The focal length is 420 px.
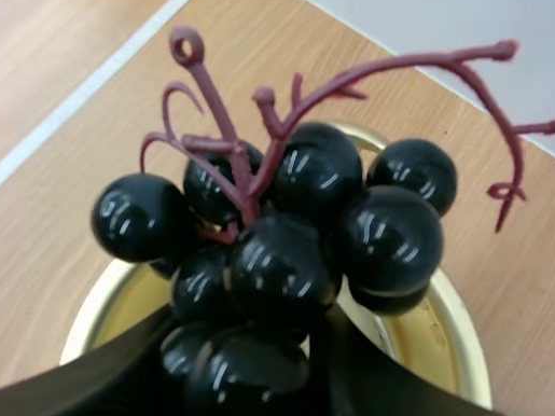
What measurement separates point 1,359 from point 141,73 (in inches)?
8.58

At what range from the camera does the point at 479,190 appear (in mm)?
279

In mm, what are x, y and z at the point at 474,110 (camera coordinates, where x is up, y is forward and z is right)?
(72, 297, 145)

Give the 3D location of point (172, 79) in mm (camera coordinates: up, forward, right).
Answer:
(100, 328, -81)

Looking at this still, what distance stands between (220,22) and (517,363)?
32.7 cm

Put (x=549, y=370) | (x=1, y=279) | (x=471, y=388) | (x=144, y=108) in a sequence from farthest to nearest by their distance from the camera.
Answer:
(x=144, y=108) > (x=1, y=279) > (x=549, y=370) > (x=471, y=388)

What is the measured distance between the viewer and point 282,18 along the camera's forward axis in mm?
338

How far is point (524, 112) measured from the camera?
0.248 metres

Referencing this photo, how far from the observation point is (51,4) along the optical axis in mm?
364

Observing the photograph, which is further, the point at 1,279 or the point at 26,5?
the point at 26,5

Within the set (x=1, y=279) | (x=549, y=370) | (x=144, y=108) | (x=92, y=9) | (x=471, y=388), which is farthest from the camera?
(x=92, y=9)

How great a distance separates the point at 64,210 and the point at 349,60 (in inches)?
9.24

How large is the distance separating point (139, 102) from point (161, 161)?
5.4 centimetres

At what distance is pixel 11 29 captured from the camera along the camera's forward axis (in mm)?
358

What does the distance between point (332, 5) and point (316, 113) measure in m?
0.079

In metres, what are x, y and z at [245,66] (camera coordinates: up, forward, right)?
(0.111, 0.327, -0.025)

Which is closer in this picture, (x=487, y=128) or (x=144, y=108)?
(x=487, y=128)

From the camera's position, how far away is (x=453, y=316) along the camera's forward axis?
0.181 m

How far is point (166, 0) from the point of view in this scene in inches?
13.97

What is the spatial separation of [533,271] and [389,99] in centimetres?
15.4

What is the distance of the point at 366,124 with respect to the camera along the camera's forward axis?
0.302 m

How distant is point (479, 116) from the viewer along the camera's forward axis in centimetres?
29.5
